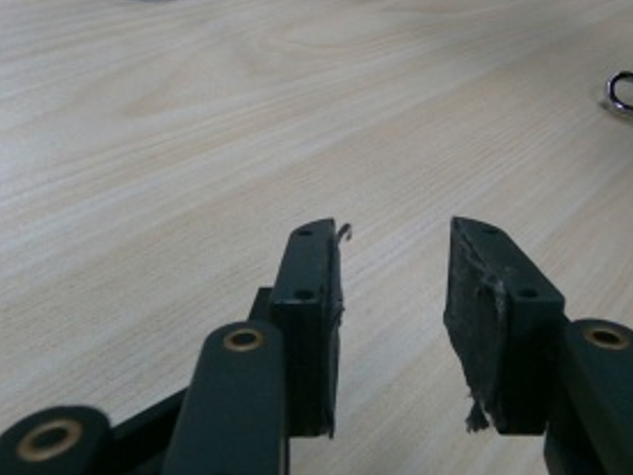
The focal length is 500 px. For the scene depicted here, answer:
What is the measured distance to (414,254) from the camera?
16.4cm

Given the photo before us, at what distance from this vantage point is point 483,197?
0.187 metres

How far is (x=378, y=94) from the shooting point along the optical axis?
0.219 m

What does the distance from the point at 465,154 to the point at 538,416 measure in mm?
145

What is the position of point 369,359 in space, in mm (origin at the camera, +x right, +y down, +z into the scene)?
(15, 34, 138)

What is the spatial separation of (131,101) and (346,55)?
0.101m

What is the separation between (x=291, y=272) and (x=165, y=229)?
8.6 cm

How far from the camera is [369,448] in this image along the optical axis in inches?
4.85

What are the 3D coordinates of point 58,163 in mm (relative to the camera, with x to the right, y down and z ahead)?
(-84, -24, 167)

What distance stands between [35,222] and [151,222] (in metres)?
0.032

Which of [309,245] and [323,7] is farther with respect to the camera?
[323,7]

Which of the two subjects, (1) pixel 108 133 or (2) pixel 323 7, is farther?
(2) pixel 323 7

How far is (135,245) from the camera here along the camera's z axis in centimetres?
15.1

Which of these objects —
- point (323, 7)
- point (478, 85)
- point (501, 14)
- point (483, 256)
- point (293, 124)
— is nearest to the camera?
point (483, 256)

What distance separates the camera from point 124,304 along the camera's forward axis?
139 millimetres

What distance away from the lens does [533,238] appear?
0.177 metres

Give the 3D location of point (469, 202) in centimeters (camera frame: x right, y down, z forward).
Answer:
(5.8, -1.3, 18.4)

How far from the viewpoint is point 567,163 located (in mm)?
209

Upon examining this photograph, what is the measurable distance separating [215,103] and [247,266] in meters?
0.079

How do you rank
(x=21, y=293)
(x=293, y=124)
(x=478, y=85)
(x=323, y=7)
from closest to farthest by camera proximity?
1. (x=21, y=293)
2. (x=293, y=124)
3. (x=478, y=85)
4. (x=323, y=7)

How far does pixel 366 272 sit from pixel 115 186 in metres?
0.085

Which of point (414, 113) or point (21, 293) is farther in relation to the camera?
point (414, 113)

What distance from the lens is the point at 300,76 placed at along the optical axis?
0.219 metres
